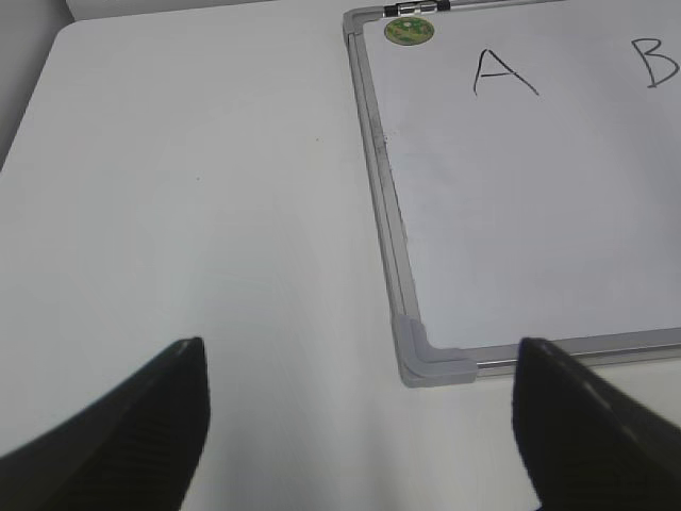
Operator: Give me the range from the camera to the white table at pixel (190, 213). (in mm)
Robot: Around 443 millimeters.
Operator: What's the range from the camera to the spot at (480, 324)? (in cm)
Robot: Somewhere near 35.9 centimeters.
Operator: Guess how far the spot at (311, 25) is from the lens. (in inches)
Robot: 24.0 inches.
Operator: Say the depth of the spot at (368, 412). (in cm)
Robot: Approximately 33.2 centimeters.
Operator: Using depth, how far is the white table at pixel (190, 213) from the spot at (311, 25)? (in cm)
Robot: 29.6 centimeters or so.
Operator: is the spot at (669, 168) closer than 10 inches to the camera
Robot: no
